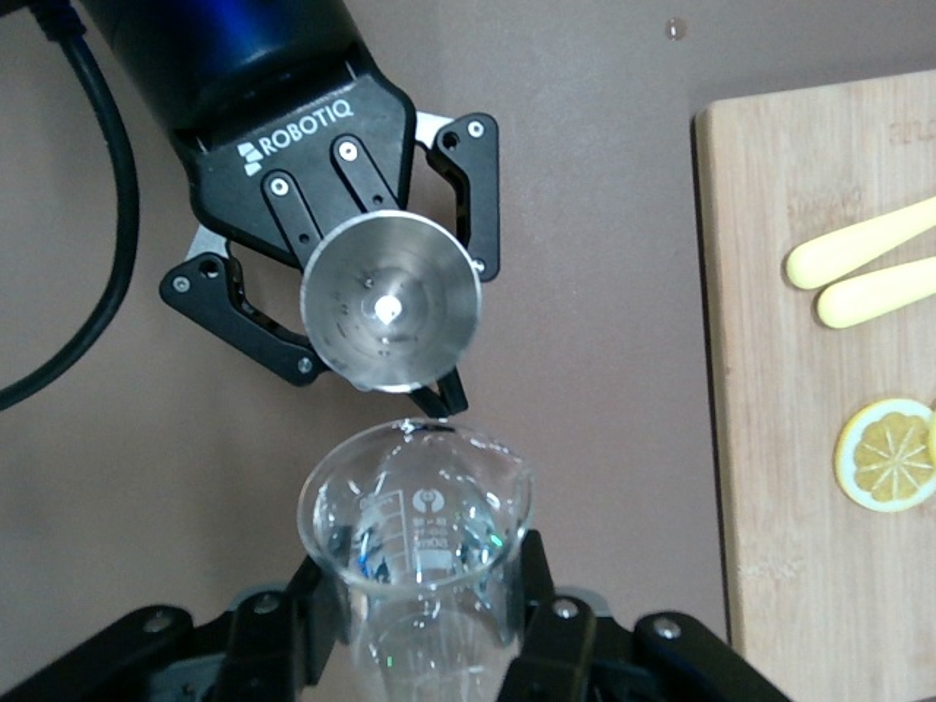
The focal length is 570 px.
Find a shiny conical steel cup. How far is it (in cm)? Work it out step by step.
Pixel: (391, 285)
Edge pixels: (300, 301), (480, 301)
Size in the image = 480 - 300 = 180 px
True size ≈ 4.4 cm
Depth = focal length × true size / size in the image = 570 × 4.4 / 180 = 13.9 cm
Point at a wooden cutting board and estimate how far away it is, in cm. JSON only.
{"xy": [829, 576], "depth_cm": 29.3}
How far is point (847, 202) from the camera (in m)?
0.262
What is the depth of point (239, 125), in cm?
14.8
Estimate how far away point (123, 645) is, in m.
0.102
